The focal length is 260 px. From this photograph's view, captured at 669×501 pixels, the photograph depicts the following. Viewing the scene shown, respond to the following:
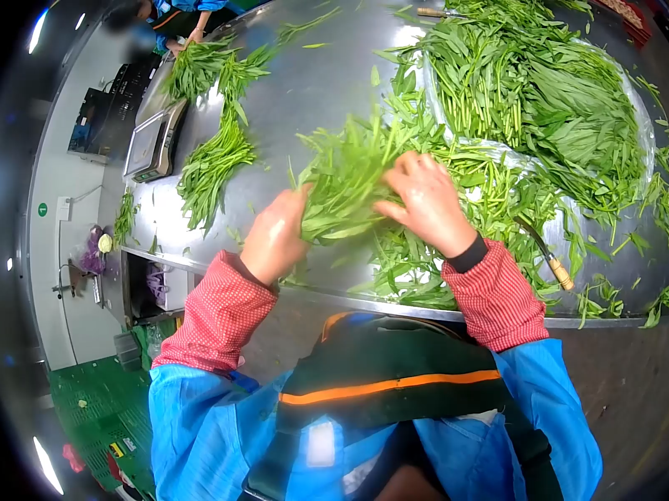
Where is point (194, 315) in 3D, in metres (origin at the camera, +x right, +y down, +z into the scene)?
(-0.186, 0.084, 0.295)

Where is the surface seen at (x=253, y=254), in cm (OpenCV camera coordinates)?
(-10.3, 0.5, 31.7)

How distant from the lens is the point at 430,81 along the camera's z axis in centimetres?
43.9

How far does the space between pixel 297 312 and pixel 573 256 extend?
4.866 feet

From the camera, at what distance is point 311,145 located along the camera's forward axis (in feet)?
1.277

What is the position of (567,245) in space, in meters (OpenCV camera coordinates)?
(0.470, -0.010, 0.363)

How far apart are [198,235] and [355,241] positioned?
563mm

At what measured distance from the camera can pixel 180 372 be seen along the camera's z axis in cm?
26.4

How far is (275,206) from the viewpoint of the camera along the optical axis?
1.056 feet

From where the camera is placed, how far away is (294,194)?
0.325m

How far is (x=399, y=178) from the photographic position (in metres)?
0.312

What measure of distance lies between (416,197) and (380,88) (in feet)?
1.312

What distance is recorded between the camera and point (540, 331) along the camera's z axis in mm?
246

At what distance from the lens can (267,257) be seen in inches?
12.18

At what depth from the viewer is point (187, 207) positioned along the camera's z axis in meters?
0.767

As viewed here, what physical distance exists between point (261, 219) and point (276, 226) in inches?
1.05

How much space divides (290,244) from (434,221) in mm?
180
